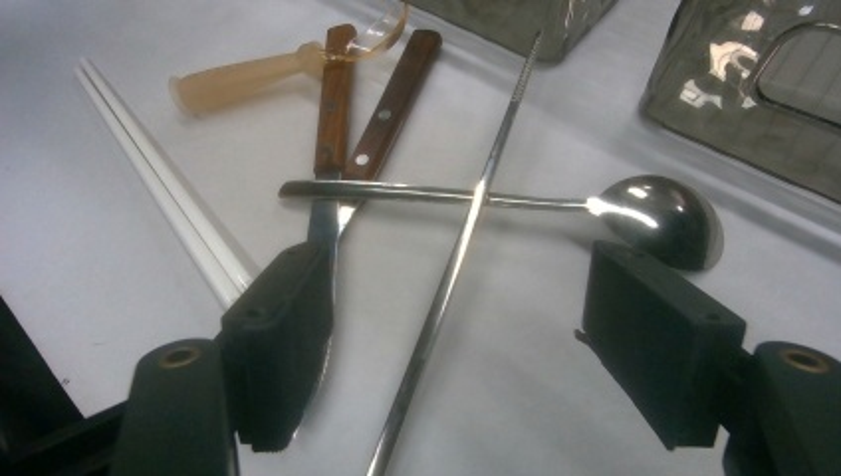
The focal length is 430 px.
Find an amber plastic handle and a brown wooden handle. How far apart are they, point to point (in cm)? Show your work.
Amber plastic handle: pixel (209, 90), depth ≈ 21.9 cm
Brown wooden handle: pixel (363, 165), depth ≈ 18.9 cm
Gap in the image plane ≈ 9.4 cm
Depth gap = 21.9 - 18.9 = 3.0 cm
Distance = √(gap in the image plane² + depth gap²) = √(9.4² + 3.0²) = 9.9 cm
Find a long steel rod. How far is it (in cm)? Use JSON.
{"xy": [433, 322], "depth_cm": 16.3}
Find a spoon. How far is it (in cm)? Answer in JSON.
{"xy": [655, 213], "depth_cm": 15.9}
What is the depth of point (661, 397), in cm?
7.5
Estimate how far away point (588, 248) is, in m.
0.169
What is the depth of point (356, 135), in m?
0.210
